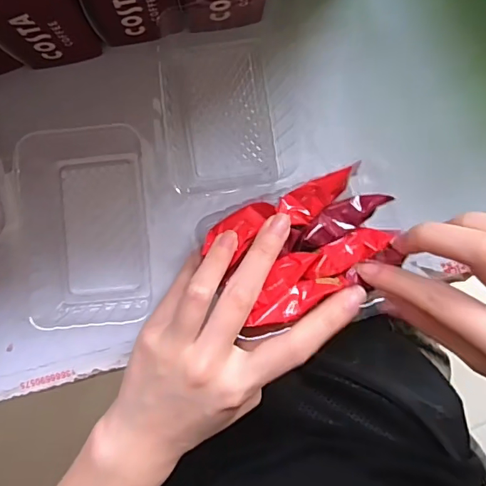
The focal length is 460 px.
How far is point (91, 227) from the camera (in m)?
0.30
